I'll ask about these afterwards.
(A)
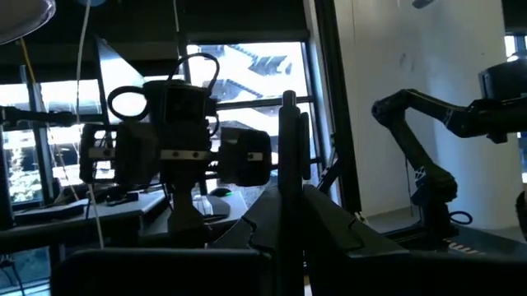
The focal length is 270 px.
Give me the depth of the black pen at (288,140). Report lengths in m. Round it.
0.1

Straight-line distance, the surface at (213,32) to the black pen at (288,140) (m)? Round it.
3.2

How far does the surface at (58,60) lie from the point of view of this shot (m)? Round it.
2.5

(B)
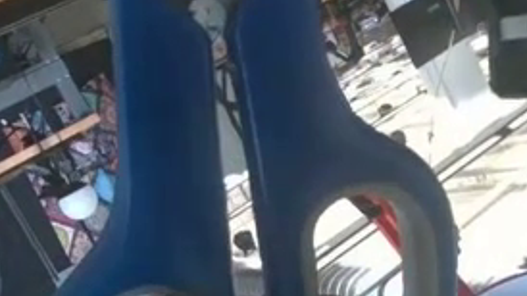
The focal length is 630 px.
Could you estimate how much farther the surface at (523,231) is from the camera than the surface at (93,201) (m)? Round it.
0.8

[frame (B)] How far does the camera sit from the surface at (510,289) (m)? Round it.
0.3

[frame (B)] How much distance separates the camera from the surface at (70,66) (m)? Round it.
3.2

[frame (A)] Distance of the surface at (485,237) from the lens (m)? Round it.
2.2

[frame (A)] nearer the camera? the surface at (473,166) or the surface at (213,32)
surface at (473,166)

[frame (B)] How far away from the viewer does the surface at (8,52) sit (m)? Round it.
3.0

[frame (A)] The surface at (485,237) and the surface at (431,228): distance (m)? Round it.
2.2

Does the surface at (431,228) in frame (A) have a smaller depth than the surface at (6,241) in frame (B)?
Yes.

